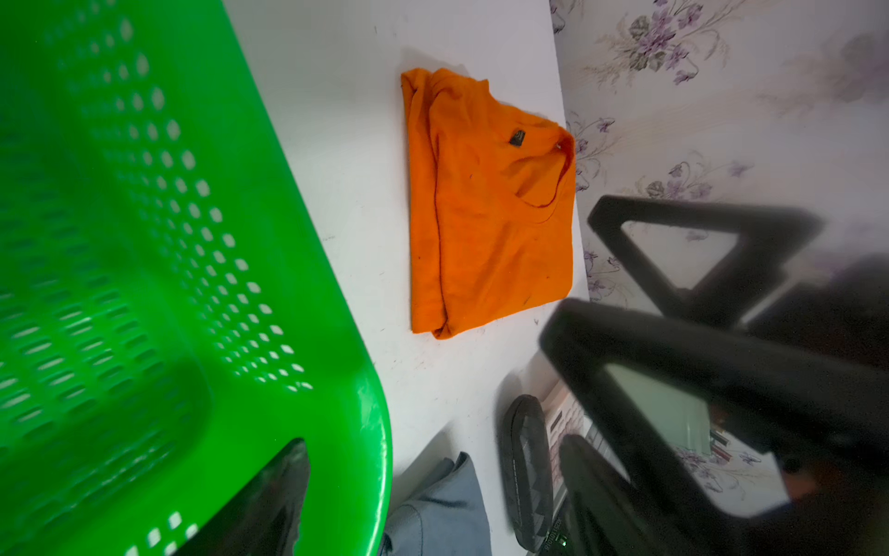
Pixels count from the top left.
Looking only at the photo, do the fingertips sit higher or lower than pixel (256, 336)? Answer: lower
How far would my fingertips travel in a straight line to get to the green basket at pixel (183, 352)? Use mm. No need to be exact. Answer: 132 millimetres
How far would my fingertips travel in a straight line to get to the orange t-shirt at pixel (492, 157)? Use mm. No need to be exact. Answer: 259 millimetres
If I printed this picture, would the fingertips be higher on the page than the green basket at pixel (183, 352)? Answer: no
